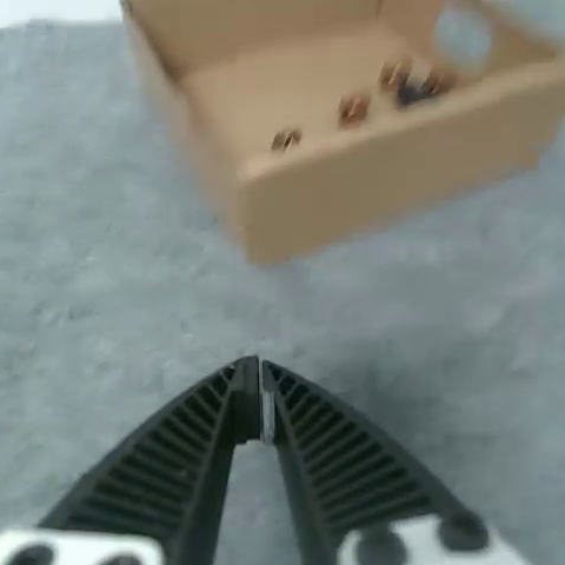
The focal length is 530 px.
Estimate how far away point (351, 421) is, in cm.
10.4
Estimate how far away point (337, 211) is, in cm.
26.1
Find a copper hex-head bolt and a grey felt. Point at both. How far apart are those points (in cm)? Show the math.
Copper hex-head bolt: pixel (288, 134), depth ≈ 31.9 cm
Grey felt: pixel (496, 324), depth ≈ 24.3 cm
Difference in the image plane ≈ 14.3 cm
Depth difference = 31.9 - 24.3 = 7.6 cm
Straight-line distance = sqrt(difference in the image plane^2 + depth difference^2) = sqrt(14.3^2 + 7.6^2) = 16.2 cm
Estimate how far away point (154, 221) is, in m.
0.28
